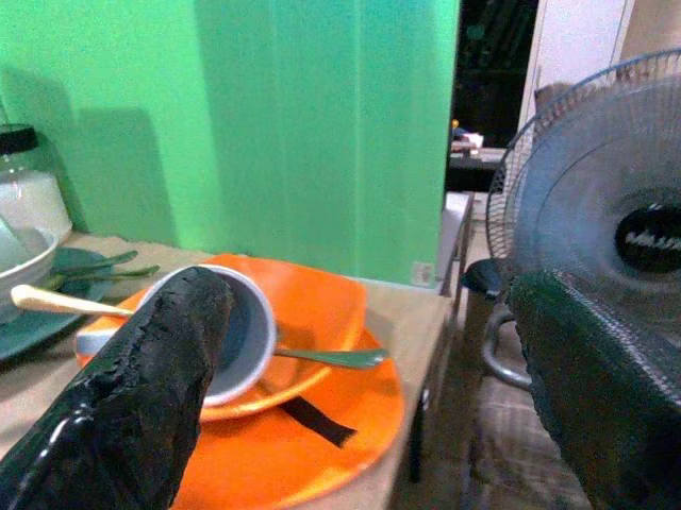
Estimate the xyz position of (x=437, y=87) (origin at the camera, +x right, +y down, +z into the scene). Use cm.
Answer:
(8.5, -13.9, 36.8)

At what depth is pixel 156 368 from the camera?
0.221 feet

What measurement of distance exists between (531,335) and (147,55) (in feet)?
1.66

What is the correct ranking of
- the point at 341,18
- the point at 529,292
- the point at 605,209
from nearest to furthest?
the point at 529,292 < the point at 341,18 < the point at 605,209

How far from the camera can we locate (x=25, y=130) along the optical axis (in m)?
0.55

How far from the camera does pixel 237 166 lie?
18.71 inches

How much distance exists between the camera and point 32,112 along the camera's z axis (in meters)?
0.56

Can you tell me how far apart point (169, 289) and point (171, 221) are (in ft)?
1.65

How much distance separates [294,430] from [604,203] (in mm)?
550

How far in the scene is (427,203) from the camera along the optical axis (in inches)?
16.27

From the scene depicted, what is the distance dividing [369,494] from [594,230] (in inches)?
21.36

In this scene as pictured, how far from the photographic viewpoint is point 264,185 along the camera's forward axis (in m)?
0.47

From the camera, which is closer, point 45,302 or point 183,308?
point 183,308

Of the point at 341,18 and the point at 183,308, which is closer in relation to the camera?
the point at 183,308

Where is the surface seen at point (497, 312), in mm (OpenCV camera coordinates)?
(288, 115, 783)

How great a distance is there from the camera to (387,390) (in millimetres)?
301

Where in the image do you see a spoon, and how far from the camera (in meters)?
[320, 356], 0.261 meters

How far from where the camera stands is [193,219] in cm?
53.2
